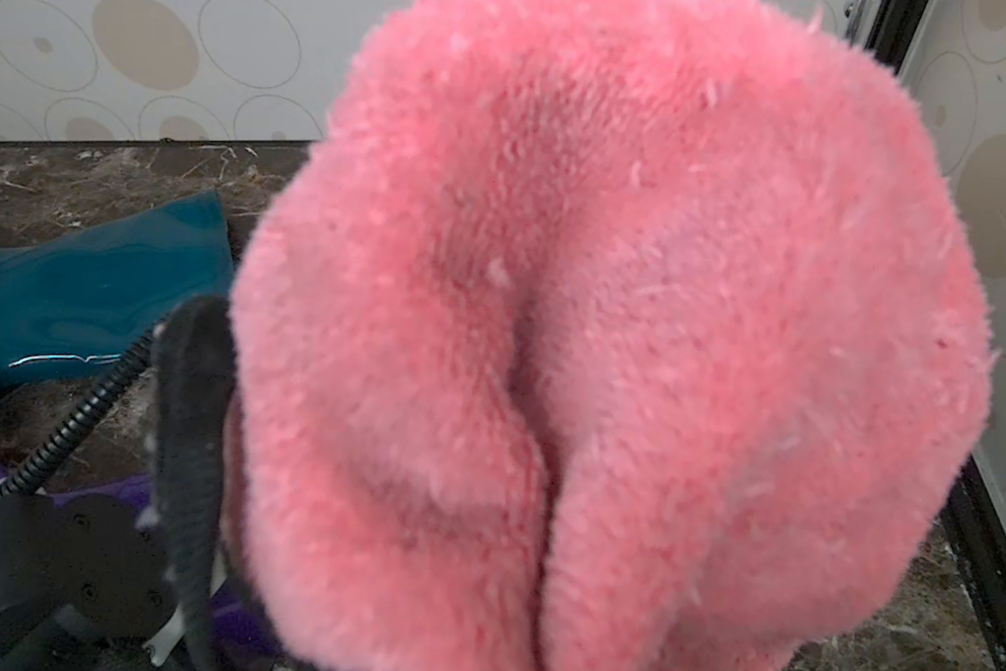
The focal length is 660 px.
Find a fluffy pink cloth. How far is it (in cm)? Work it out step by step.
Position in the image: (613, 336)
Edge pixels: (283, 194), (911, 554)
Span in pixels = √((911 - 283)² + (554 - 194)²) = 724 px
Physical span ≈ 8.9 cm
Distance = focal length × physical span / span in pixels = 660 × 8.9 / 724 = 8.1 cm
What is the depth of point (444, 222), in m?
0.073
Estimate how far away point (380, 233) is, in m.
0.071
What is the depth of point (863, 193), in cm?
7.4
